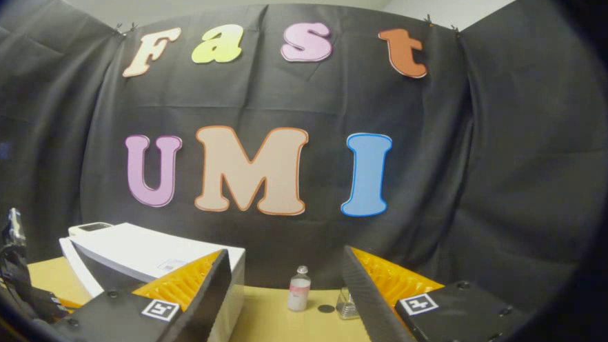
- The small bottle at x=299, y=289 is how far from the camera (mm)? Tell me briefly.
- From where the picture was taken, the small bottle at x=299, y=289 is about 568 mm away.
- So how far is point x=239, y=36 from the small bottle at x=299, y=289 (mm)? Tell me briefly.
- The distance from point x=239, y=36 to the small bottle at x=299, y=289 is 1044 mm.
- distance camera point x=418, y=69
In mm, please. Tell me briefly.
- Point x=418, y=69 appears at a camera distance of 710 mm.
